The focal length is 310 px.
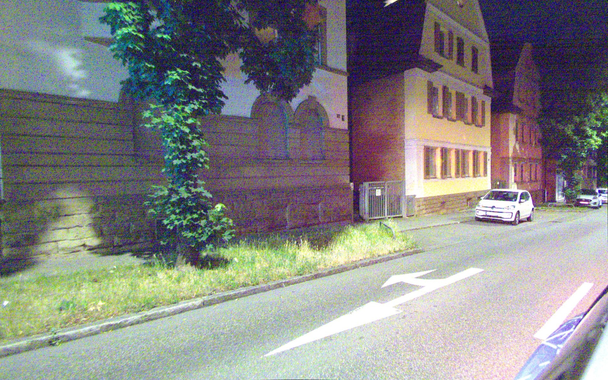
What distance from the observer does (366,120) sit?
16.8m

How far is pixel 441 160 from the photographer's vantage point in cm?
1609

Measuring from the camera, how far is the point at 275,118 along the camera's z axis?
31.3 ft

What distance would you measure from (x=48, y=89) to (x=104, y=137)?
121 cm

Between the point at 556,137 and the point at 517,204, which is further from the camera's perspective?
the point at 556,137

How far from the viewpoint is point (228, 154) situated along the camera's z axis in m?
8.37

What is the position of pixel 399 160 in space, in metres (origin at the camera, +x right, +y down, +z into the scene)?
(4.85, -1.21, 15.40)

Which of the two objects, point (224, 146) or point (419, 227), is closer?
point (224, 146)

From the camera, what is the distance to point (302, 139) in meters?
10.2

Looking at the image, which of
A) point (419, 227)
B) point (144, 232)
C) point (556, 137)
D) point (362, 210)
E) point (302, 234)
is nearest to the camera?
point (144, 232)

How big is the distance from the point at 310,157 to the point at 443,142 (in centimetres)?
911

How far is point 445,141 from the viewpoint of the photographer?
641 inches

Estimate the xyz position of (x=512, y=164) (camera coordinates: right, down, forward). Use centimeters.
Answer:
(1561, -157, 2312)

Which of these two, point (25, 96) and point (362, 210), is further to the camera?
point (362, 210)

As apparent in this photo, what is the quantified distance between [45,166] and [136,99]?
8.64 ft

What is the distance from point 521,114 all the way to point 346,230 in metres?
23.7

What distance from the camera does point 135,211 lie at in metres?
6.86

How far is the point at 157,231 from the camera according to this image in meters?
7.22

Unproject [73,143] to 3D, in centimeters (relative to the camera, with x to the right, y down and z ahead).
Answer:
(-444, -81, 617)

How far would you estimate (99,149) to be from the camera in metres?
6.46

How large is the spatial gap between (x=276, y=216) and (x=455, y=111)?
12.9 m

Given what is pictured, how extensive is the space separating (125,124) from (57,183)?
1.69 m

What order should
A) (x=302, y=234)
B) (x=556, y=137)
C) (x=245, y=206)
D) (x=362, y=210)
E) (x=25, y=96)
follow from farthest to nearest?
1. (x=556, y=137)
2. (x=362, y=210)
3. (x=245, y=206)
4. (x=302, y=234)
5. (x=25, y=96)
